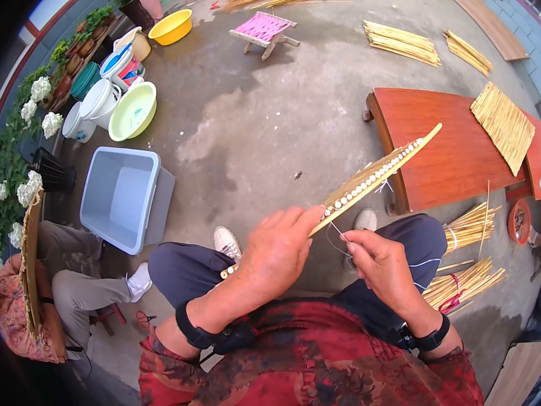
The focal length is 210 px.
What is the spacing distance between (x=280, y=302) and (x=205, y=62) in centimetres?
120.0

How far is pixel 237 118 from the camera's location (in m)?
0.867

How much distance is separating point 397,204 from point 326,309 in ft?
1.510

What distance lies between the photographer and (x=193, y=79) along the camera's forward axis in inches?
36.77

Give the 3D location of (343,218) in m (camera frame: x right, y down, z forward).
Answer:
(0.273, 0.058, 0.744)

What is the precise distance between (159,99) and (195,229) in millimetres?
795

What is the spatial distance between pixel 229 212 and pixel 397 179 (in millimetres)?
625

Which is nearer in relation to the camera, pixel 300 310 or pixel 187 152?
pixel 300 310

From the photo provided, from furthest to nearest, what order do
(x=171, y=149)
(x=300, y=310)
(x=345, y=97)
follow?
(x=171, y=149), (x=345, y=97), (x=300, y=310)

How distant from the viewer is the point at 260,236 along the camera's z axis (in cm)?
24.2

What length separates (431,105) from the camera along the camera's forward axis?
54.3cm

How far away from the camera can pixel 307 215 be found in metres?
0.246

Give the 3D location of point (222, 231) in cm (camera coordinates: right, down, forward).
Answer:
(-17.7, 10.5, 74.8)

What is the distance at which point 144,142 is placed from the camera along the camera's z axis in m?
0.937

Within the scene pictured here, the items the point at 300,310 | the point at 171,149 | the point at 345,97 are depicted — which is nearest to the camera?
the point at 300,310

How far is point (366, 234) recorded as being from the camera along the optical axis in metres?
0.243

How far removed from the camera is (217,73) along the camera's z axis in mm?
908

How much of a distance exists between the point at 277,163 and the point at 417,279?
644 mm

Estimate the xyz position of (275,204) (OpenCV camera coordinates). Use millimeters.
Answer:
(19, 6, 786)

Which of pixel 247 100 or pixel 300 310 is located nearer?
pixel 300 310

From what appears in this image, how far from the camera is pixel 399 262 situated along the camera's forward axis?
0.204 metres

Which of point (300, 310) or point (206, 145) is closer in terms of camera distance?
point (300, 310)

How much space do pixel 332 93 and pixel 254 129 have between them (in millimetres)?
389
